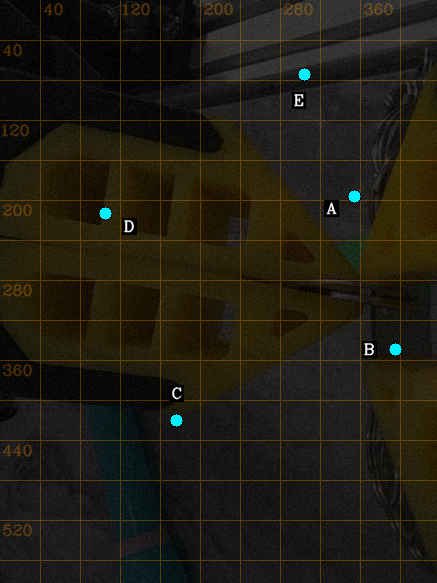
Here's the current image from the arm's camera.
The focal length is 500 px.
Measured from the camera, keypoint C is 14 in away.
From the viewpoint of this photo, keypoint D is 3 in away.
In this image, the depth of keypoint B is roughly 4 in.
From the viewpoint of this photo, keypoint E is 12 in away.
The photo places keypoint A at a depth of 11 in.
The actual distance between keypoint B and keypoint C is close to 11 in.
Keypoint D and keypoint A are 8 in apart.
